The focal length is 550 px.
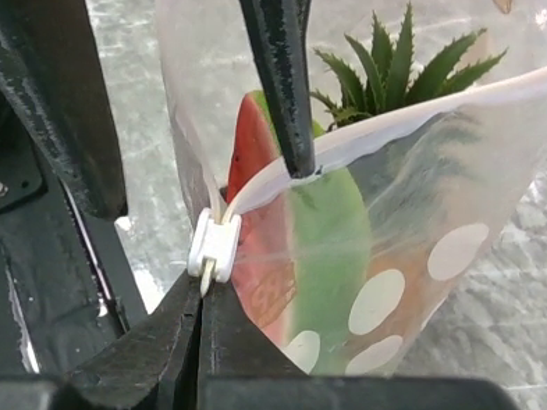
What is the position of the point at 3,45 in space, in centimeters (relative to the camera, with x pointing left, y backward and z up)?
(4.3, -8.4, 2.6)

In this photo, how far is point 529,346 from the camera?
366 millimetres

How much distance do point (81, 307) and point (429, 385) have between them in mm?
402

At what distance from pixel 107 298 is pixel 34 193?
0.368ft

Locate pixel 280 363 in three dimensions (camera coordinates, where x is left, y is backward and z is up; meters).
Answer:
(-0.001, -0.083, -0.024)

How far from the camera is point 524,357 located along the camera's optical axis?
364 mm

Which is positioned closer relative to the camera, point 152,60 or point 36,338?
point 36,338

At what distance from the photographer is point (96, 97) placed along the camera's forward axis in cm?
10.9

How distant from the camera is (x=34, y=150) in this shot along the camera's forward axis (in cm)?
45.3

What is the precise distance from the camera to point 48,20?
9.5 cm

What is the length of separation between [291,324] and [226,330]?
101 mm

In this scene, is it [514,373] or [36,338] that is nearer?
[514,373]

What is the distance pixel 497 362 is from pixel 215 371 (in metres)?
0.333

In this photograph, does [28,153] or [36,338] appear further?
[28,153]

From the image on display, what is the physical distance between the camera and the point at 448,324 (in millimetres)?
375

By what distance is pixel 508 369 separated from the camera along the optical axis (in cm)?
36.2

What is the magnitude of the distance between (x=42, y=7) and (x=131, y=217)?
34.5cm

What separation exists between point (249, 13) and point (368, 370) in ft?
0.697

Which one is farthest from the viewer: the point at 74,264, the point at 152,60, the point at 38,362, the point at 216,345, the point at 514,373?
the point at 152,60

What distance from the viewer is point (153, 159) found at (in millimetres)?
445

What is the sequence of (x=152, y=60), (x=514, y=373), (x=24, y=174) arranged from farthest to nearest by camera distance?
(x=152, y=60)
(x=24, y=174)
(x=514, y=373)

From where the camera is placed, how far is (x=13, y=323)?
39.7 centimetres

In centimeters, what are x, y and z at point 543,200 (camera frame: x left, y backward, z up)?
(-19.0, -40.2, 0.3)
